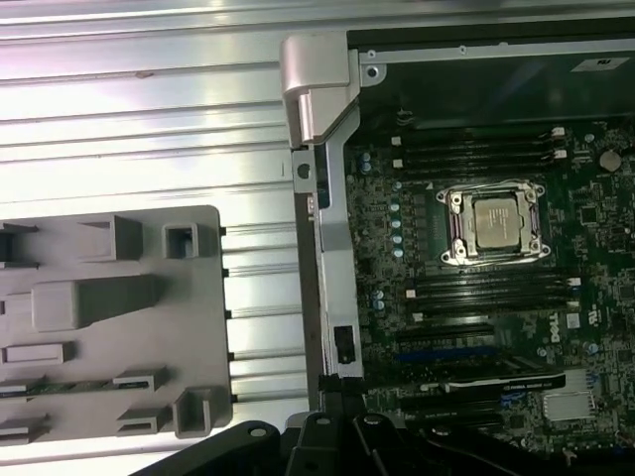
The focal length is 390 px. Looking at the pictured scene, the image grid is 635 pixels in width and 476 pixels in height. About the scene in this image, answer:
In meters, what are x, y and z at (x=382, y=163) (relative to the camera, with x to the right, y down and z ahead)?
(0.061, -0.074, 0.360)

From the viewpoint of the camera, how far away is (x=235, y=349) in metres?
0.371

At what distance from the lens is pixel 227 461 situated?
95mm

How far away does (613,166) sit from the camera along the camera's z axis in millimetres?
359

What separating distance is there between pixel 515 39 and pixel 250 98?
0.242 meters

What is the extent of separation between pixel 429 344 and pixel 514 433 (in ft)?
0.374

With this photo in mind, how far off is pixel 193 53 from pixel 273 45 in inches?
3.07

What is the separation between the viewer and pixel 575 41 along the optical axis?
215 mm

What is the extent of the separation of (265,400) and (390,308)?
0.146 m

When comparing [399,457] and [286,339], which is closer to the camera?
[399,457]

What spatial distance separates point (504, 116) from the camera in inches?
13.68

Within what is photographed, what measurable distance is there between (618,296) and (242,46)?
429 mm

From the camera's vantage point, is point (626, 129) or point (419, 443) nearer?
point (419, 443)

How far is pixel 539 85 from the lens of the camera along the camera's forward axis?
272 millimetres

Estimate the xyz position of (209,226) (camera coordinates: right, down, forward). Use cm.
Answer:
(-10.0, -1.6, 37.0)

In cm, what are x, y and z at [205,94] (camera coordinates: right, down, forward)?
(-10.7, -14.5, 38.1)

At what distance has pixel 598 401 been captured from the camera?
1.171 feet

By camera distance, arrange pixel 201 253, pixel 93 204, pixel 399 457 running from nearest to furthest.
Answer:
pixel 399 457 → pixel 201 253 → pixel 93 204

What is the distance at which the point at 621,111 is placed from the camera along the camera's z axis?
349 mm

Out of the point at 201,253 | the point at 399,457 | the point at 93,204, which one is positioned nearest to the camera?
the point at 399,457

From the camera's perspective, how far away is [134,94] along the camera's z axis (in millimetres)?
380

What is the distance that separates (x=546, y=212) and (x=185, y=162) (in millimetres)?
344
